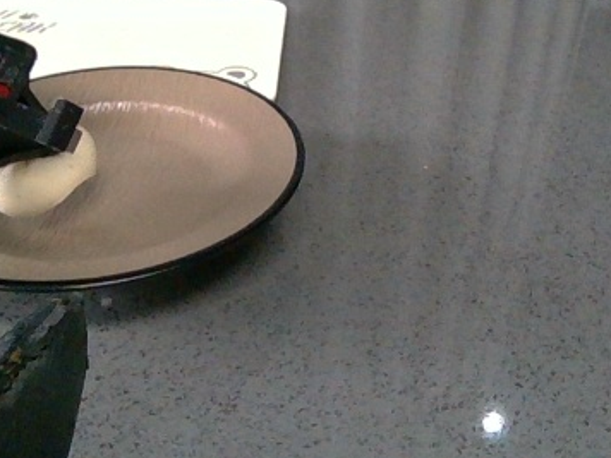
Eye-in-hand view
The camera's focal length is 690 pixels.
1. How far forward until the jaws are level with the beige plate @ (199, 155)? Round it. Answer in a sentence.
Measured along the approach axis, the fingertips are short of the beige plate @ (199, 155) by 0.29 meters.
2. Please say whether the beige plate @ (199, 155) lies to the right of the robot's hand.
No.
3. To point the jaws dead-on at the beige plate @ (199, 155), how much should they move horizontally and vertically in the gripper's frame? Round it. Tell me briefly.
Shift 0.07 meters to the left and 0.14 meters down.
